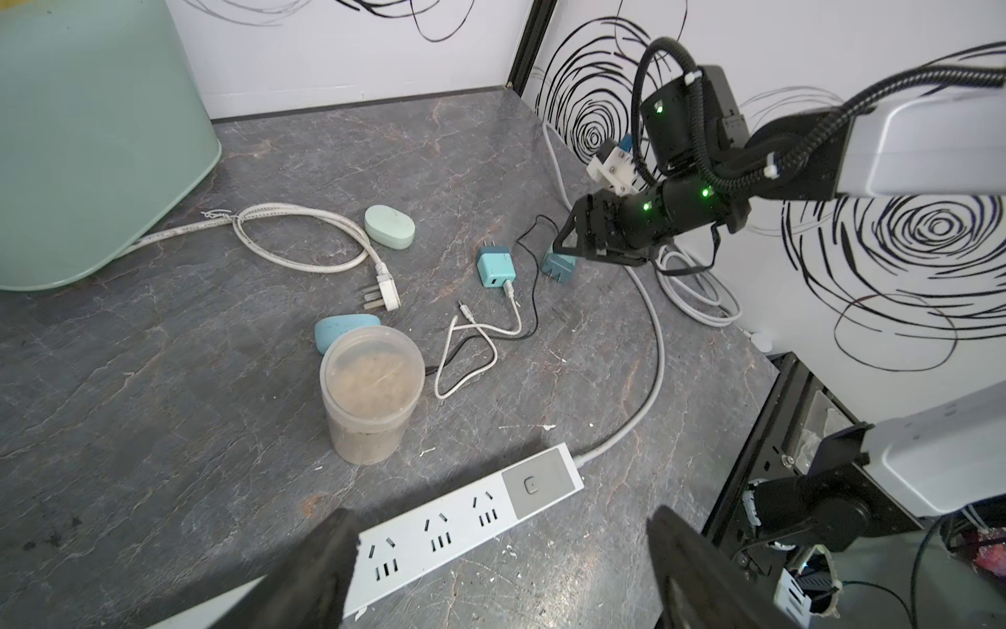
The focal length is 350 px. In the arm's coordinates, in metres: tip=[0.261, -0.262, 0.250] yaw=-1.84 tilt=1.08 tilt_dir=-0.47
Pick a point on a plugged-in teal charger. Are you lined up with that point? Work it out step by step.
Plugged-in teal charger: pixel (494, 263)
Going straight down, the gripper lands at: (399, 545)
Gap right in the picture ≈ 0.076 m
Gap up in the picture ≈ 0.285 m
Picture right, in the arm's axes = (cos(yaw), sin(yaw)) = (cos(-1.84), sin(-1.84)) = (-0.266, -0.964)
Picture up, in the arm's axes = (-sin(yaw), cos(yaw)) = (0.964, -0.266)
Move = gap right × picture right + gap up × picture up = 0.076 × (-0.266, -0.964) + 0.285 × (0.964, -0.266) = (0.255, -0.149) m
New position = tip + move = (0.261, -0.262) + (0.255, -0.149) = (0.516, -0.411) m
Distance to move = √(0.255² + (-0.149)²) = 0.295 m
Lined up (within 0.02 m)? 0.295 ≥ 0.02, so no
